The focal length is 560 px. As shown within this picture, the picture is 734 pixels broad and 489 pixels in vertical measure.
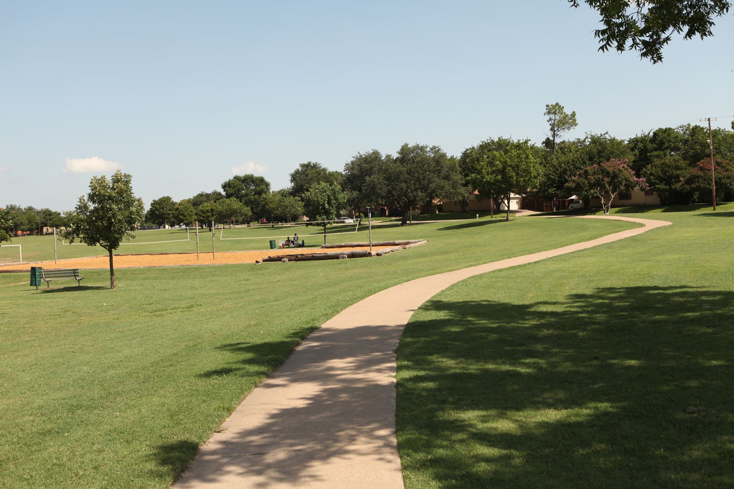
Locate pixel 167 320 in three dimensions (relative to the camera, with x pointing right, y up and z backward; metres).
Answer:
(-5.04, -1.92, -14.08)

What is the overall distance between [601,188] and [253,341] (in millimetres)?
56476

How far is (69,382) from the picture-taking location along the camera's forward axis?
8.49 metres

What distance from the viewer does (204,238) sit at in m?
72.8

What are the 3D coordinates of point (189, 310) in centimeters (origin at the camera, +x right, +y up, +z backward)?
(-507, -189, -1588)

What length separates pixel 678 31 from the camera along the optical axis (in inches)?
431

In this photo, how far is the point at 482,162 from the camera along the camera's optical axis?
56.0 metres

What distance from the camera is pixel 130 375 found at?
8.55m

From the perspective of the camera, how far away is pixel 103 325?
1420cm

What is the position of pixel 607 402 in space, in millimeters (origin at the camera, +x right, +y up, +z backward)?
(2547, -1673, -5898)

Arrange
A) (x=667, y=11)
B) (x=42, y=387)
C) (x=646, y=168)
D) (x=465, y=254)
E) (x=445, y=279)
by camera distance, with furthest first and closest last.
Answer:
(x=646, y=168) → (x=465, y=254) → (x=445, y=279) → (x=667, y=11) → (x=42, y=387)

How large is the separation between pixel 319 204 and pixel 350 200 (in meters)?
27.5

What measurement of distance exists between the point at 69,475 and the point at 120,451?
520mm

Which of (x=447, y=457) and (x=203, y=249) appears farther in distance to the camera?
(x=203, y=249)

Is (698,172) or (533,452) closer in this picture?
(533,452)

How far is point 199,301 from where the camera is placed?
58.3ft

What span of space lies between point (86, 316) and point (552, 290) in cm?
1280

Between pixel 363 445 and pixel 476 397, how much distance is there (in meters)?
1.65

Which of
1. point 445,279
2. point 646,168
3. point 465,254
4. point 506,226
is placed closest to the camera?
point 445,279

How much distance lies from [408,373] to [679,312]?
5277 millimetres

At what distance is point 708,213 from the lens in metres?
40.9

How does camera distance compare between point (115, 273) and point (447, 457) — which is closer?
point (447, 457)

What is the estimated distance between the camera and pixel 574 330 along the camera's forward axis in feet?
29.5
